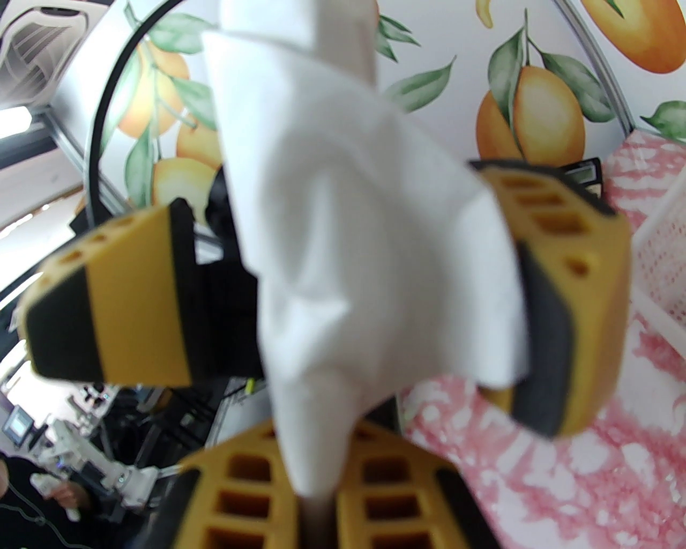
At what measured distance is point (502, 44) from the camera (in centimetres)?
51.6

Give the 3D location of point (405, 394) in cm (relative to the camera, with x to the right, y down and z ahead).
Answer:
(13.1, 21.2, 52.1)

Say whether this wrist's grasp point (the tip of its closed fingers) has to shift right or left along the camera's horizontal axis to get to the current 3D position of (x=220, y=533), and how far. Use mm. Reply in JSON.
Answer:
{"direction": "left", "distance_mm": 20}

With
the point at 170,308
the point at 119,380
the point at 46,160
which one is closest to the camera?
the point at 119,380

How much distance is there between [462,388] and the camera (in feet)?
1.46

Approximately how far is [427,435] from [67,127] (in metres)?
0.95

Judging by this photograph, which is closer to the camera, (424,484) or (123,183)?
(424,484)

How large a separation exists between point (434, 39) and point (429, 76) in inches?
3.01

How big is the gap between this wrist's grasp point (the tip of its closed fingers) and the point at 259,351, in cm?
4.5

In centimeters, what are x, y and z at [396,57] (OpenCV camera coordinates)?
(13.3, -36.1, 55.5)

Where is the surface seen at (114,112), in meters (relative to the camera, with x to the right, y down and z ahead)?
(-0.447, -0.315, 0.618)

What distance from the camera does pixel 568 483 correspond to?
22.3cm

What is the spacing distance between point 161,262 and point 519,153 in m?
0.70

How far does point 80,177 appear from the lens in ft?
11.54

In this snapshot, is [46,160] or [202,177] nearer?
[202,177]

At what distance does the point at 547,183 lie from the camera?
65mm

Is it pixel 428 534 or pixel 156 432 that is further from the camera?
pixel 156 432

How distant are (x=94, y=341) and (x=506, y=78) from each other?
724 mm

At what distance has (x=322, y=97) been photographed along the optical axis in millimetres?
56

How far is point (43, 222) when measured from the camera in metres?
3.29

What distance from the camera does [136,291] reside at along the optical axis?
0.09 m

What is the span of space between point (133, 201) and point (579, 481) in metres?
0.90

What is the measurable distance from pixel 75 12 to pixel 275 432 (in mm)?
2537

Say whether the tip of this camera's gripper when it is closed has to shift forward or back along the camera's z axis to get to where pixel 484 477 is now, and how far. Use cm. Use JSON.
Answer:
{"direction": "forward", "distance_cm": 22.0}

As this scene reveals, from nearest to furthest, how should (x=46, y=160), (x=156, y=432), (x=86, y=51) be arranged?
1. (x=86, y=51)
2. (x=46, y=160)
3. (x=156, y=432)

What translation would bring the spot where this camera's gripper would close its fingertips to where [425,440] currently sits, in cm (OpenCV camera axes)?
(13.7, 19.5, 32.8)

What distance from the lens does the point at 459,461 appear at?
1.158ft
